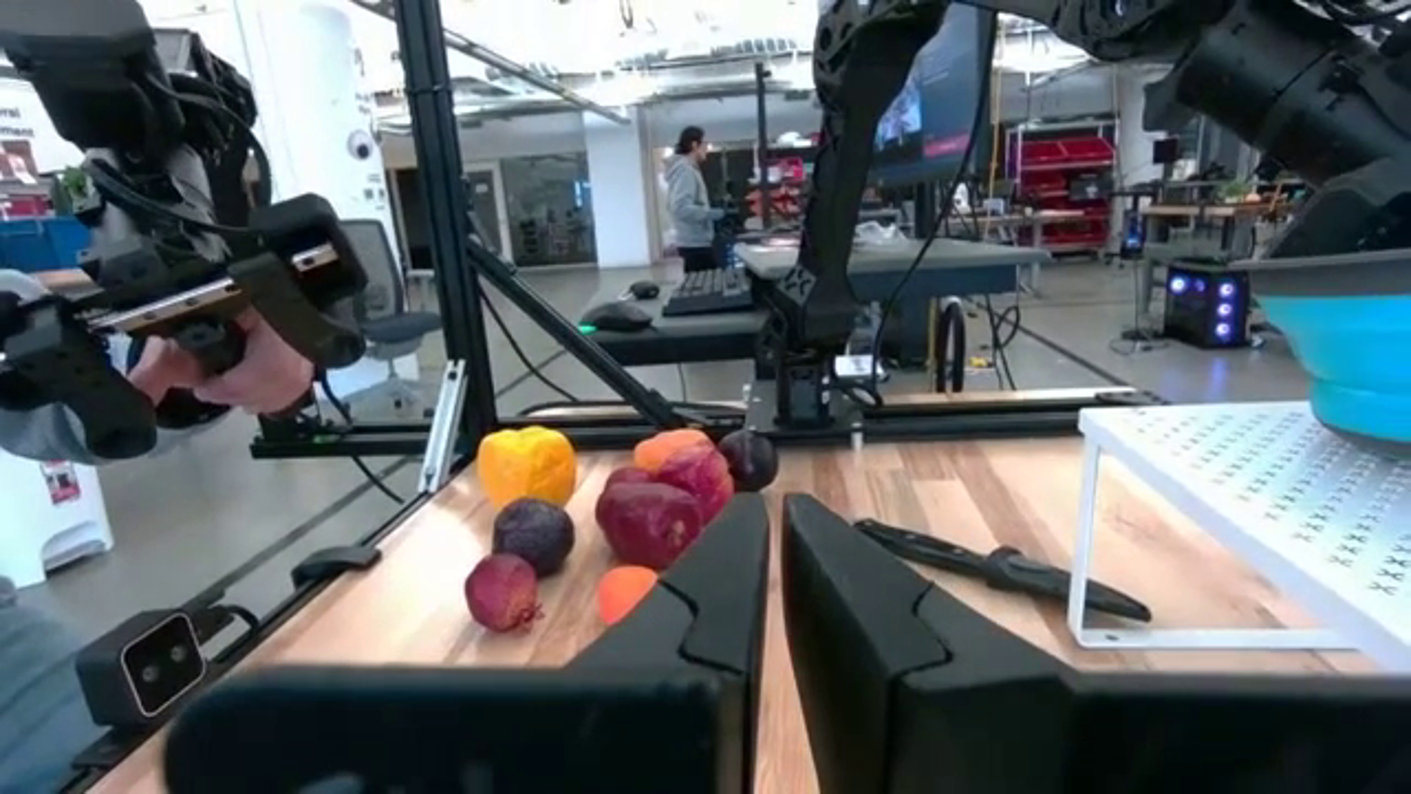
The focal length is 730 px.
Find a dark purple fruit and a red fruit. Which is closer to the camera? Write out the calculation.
Dark purple fruit: pixel (532, 521), depth ~ 50.9 cm
Red fruit: pixel (501, 585), depth ~ 44.8 cm
Depths: 44.8 < 50.9
Closer to the camera: red fruit
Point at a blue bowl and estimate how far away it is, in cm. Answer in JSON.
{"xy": [1350, 331], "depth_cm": 26.4}
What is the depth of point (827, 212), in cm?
66.3
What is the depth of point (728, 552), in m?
0.084
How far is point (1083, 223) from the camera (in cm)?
476.9
